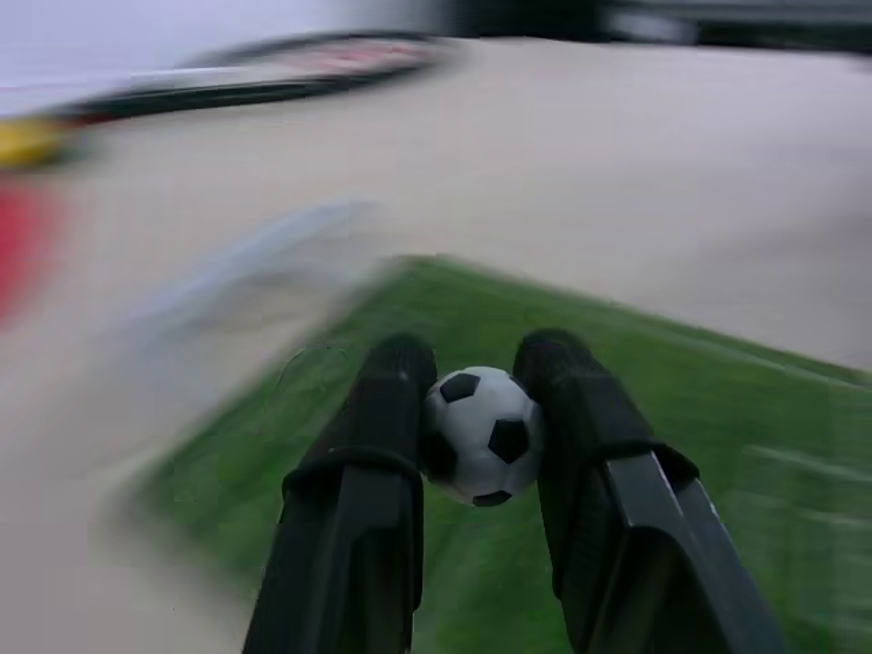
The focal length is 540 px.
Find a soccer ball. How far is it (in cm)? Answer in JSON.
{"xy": [483, 432], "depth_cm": 7.7}
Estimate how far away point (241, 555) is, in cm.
17.2
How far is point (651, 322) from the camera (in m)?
0.248
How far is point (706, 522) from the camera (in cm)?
6.0
